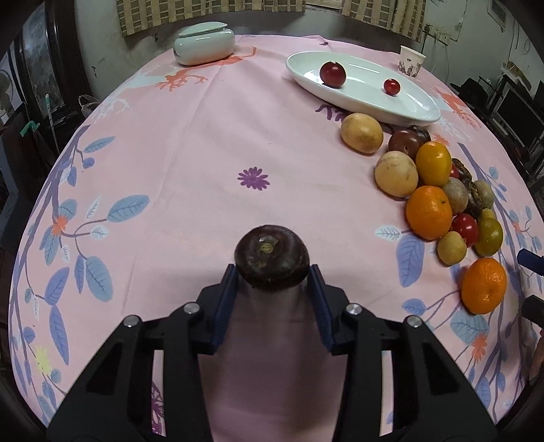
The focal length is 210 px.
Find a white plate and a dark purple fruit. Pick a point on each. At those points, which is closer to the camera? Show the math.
White plate: at (361, 94), depth ≈ 25.9 cm
Dark purple fruit: at (271, 257), depth ≈ 11.0 cm
Compare the depths: 11.0 < 25.9
Closer: dark purple fruit
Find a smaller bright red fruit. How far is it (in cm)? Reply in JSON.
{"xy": [391, 86], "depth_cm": 25.8}
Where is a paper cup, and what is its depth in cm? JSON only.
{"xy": [410, 62], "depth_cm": 32.4}
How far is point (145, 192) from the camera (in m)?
0.156
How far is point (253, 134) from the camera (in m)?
0.199
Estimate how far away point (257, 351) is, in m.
0.101
